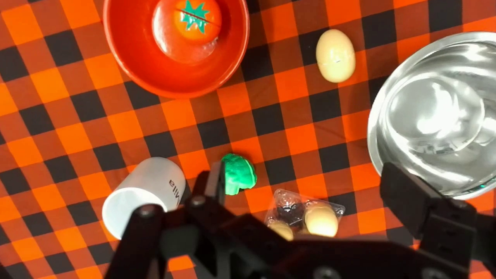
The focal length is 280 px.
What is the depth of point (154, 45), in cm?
36.8
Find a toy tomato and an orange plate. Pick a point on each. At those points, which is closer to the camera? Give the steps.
Toy tomato: at (197, 18), depth ≈ 32.0 cm
Orange plate: at (185, 76), depth ≈ 36.6 cm
Depths: 32.0 < 36.6
Closer: toy tomato
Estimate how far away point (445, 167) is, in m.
0.373
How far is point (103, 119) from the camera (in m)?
0.406
